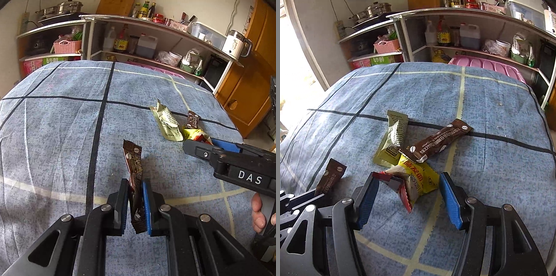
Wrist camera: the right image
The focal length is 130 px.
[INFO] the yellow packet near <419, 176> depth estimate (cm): 10.8
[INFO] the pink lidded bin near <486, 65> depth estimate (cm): 71.9
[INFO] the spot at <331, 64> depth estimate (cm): 92.1
